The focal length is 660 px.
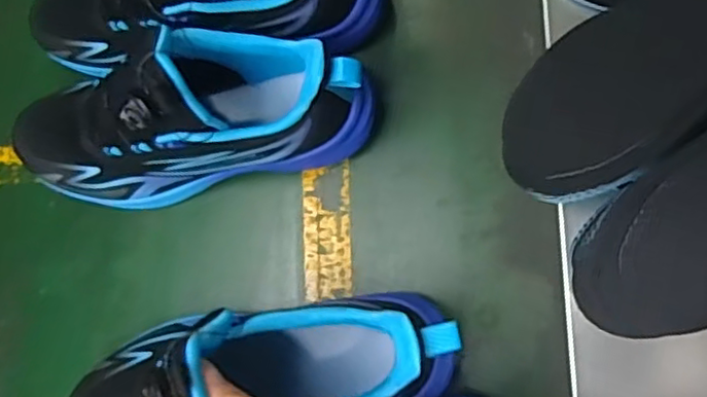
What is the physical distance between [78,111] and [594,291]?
15.42 inches

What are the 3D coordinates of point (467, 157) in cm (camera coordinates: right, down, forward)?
(8.9, -3.1, 50.2)

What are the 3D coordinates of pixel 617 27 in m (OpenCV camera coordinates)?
(0.152, -0.098, 0.366)

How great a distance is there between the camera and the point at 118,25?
1.627 ft

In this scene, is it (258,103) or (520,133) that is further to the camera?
(258,103)

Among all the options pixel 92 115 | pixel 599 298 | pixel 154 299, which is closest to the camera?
pixel 599 298

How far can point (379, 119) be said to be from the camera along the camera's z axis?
52.4cm

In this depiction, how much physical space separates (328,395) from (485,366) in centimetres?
11.5

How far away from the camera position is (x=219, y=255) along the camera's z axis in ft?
1.79

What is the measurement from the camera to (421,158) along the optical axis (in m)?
0.51

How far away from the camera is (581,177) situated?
36.8cm

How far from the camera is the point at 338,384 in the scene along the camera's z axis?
469mm

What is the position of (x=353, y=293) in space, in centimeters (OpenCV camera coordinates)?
(0.1, 7.2, 50.5)

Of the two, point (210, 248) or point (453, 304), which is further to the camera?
point (210, 248)

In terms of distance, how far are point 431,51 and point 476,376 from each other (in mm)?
252

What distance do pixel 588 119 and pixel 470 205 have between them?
14.5 centimetres

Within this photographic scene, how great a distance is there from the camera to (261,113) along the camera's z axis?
52.1 cm

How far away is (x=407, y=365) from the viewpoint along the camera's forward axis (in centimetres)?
37.6

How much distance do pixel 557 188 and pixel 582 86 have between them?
0.197ft

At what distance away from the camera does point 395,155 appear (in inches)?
20.30

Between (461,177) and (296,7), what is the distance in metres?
0.17

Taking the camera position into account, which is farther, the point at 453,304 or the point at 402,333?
the point at 453,304

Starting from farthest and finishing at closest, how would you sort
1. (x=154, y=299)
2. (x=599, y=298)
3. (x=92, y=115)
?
1. (x=154, y=299)
2. (x=92, y=115)
3. (x=599, y=298)
